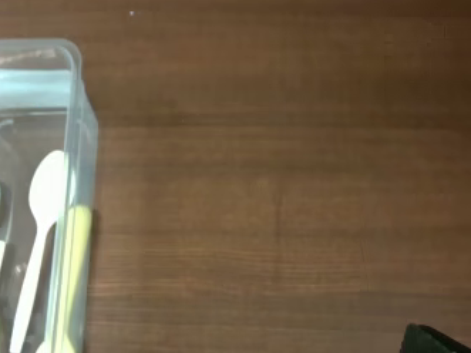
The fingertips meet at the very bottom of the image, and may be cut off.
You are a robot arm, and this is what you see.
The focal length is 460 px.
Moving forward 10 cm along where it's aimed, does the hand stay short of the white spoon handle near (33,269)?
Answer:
Yes
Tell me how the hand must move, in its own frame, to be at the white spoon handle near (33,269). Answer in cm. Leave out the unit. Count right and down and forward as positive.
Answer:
(-12.0, 16.2, 24.7)
